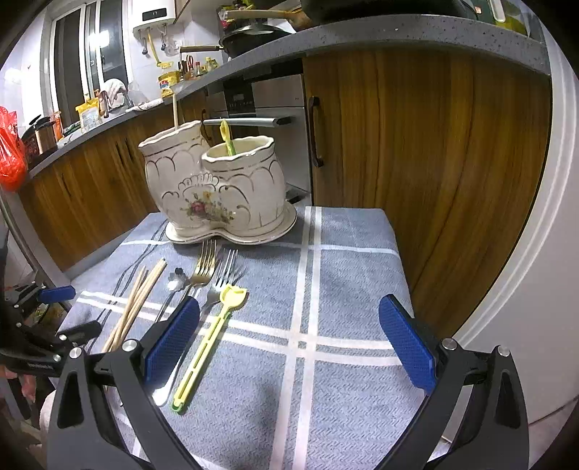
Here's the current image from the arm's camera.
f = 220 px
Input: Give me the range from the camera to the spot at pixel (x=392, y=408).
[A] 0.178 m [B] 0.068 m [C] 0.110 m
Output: C
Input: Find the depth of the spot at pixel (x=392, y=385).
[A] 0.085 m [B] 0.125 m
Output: B
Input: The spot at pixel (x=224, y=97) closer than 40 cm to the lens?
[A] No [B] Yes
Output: A
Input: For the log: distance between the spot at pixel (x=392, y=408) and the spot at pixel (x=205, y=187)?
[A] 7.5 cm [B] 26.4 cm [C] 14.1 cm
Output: B
